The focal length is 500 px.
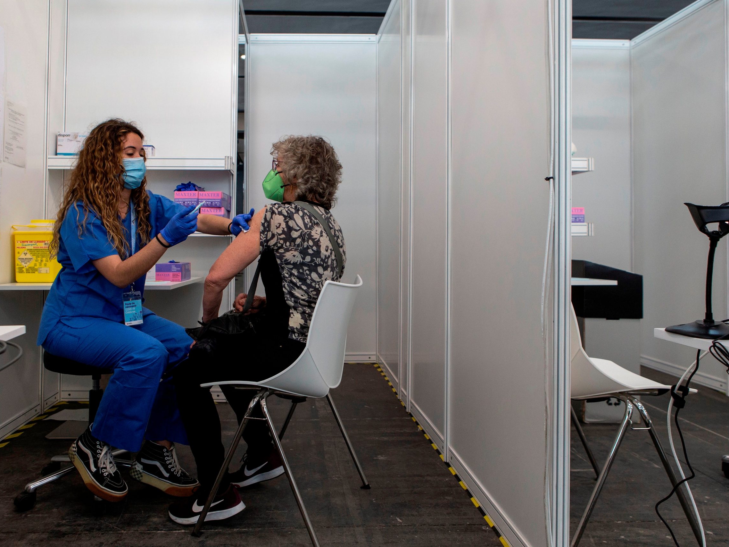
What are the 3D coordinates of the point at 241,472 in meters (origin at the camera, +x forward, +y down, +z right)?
(2.02, 0.80, -0.49)

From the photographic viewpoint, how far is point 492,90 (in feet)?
5.67

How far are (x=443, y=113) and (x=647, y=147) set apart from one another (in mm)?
1956

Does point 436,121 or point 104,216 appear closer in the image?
point 104,216

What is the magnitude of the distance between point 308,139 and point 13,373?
2.06 metres

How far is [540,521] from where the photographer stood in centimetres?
137

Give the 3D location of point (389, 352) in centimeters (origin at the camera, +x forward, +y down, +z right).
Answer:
(376, 59, 19)

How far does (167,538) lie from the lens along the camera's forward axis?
5.37ft

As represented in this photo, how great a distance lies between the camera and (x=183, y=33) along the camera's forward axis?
3.22m

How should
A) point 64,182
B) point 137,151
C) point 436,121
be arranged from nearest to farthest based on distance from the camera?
point 137,151
point 436,121
point 64,182

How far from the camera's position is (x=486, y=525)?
5.59ft

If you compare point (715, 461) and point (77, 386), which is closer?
point (715, 461)

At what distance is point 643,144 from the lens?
343cm

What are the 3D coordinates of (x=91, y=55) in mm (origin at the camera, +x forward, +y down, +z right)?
(3150, -1354, -1698)

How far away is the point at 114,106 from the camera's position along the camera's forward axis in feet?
10.4

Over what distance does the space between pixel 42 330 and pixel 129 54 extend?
205 centimetres

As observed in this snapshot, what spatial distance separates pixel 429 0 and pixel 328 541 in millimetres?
2498

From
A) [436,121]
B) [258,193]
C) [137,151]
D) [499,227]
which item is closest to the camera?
[499,227]

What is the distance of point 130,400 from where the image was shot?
1769 mm

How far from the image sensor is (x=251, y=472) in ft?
6.61

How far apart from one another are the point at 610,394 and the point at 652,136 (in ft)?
8.79

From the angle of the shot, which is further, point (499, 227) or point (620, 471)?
point (620, 471)

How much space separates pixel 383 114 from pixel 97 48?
2022mm
